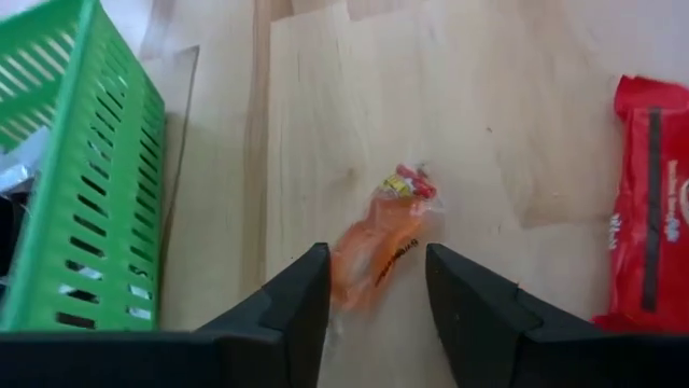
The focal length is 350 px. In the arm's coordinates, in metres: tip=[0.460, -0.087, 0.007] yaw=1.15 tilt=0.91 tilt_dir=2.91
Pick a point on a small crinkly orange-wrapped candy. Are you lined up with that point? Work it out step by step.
Small crinkly orange-wrapped candy: pixel (379, 234)
Spot straight below the gripper: (381, 261)
Error right in the picture ≈ 0.000 m
Error up in the picture ≈ 0.009 m
Picture right, in the arm's axes = (cos(yaw), sin(yaw)) = (cos(1.15), sin(1.15)) = (0.408, 0.913)
Picture up, in the arm's axes = (-sin(yaw), cos(yaw)) = (-0.913, 0.408)
Move = error right × picture right + error up × picture up = 0.000 × (0.408, 0.913) + 0.009 × (-0.913, 0.408) = (-0.008, 0.004) m
New position = tip + move = (0.460, -0.087) + (-0.008, 0.004) = (0.452, -0.083) m
Length of the move = √((-0.008)² + 0.004²) = 0.009 m
Lined up (within 0.02 m)? 0.009 < 0.02, so yes
